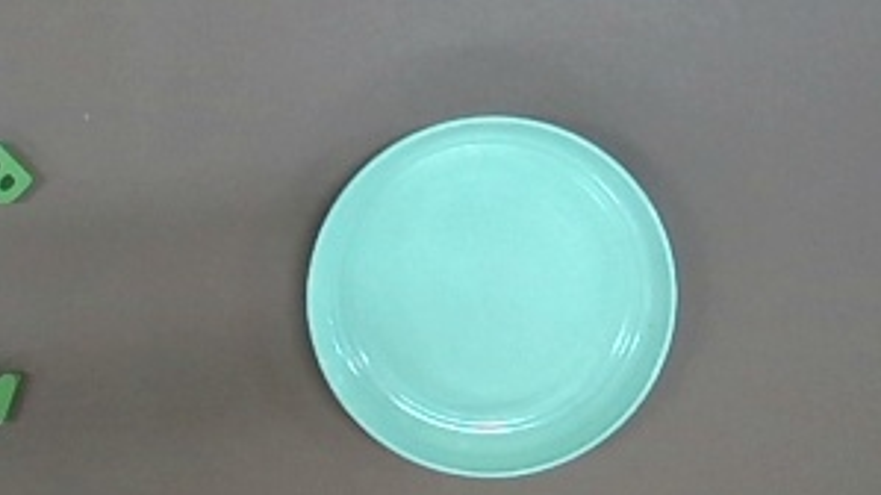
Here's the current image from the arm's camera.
Side to side, the width of the green plate is about 7.8 inches.
